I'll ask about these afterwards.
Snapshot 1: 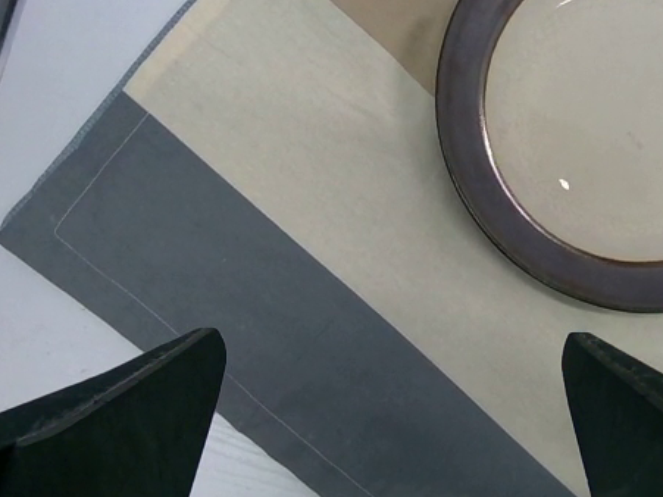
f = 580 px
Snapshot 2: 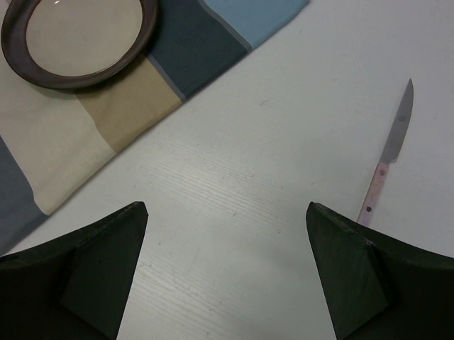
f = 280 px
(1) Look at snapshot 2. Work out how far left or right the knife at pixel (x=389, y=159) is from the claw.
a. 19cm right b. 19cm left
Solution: a
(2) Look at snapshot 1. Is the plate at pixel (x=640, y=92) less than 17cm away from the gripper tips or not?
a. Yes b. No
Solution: b
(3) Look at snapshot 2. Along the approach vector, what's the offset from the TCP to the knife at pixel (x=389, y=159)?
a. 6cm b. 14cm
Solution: b
